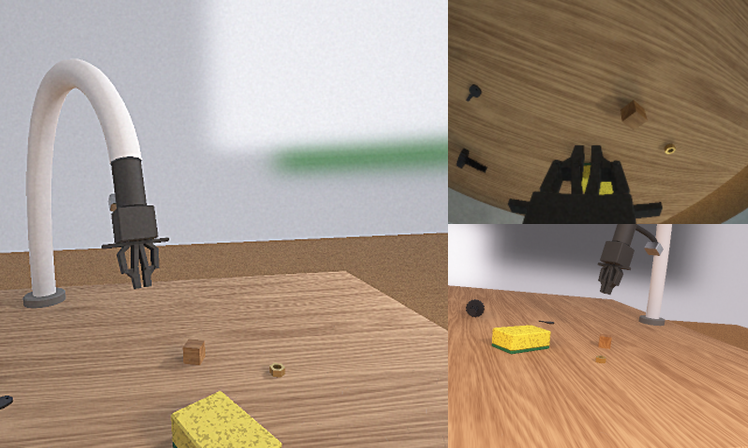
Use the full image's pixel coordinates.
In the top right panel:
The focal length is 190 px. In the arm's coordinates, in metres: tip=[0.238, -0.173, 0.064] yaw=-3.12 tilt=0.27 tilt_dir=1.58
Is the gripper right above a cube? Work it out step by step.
Cube: pixel (634, 116)
Where the gripper would land: (591, 85)
Gap right in the image ≈ 0.059 m
Gap up in the image ≈ -0.034 m
Image right, in the arm's axes = (cos(yaw), sin(yaw)) = (cos(-3.12), sin(-3.12)) = (-1.000, -0.022)
Image up, in the arm's axes = (-sin(yaw), cos(yaw)) = (0.022, -1.000)
Move = gap right * image right + gap up * image up = 0.059 * (-1.000, -0.022) + (-0.034) * (0.022, -1.000) = (-0.060, 0.033) m
Target = tip + move = (0.238, -0.173) + (-0.060, 0.033) = (0.178, -0.140) m
Length of the move = sqrt((-0.060)^2 + 0.033^2) = 0.068 m
Lined up (within 0.02 m)? 0.068 >= 0.02, so no
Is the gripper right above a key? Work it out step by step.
Key: pixel (474, 92)
Where the gripper would land: (591, 85)
Gap right in the image ≈ -0.193 m
Gap up in the image ≈ -0.010 m
Image right, in the arm's axes = (cos(yaw), sin(yaw)) = (cos(-3.12), sin(-3.12)) = (-1.000, -0.022)
Image up, in the arm's axes = (-sin(yaw), cos(yaw)) = (0.022, -1.000)
Move = gap right * image right + gap up * image up = -0.193 * (-1.000, -0.022) + (-0.010) * (0.022, -1.000) = (0.193, 0.014) m
Target = tip + move = (0.238, -0.173) + (0.193, 0.014) = (0.431, -0.159) m
Length of the move = sqrt(0.193^2 + 0.014^2) = 0.194 m
Lined up (within 0.02 m)? 0.194 >= 0.02, so no
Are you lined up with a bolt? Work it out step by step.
Bolt: pixel (469, 161)
Where the gripper would land: (591, 85)
Gap right in the image ≈ -0.284 m
Gap up in the image ≈ -0.185 m
Image right, in the arm's axes = (cos(yaw), sin(yaw)) = (cos(-3.12), sin(-3.12)) = (-1.000, -0.022)
Image up, in the arm's axes = (-sin(yaw), cos(yaw)) = (0.022, -1.000)
Move = gap right * image right + gap up * image up = -0.284 * (-1.000, -0.022) + (-0.185) * (0.022, -1.000) = (0.280, 0.191) m
Target = tip + move = (0.238, -0.173) + (0.280, 0.191) = (0.518, 0.018) m
Length of the move = sqrt(0.280^2 + 0.191^2) = 0.339 m
Lined up (within 0.02 m)? 0.339 >= 0.02, so no
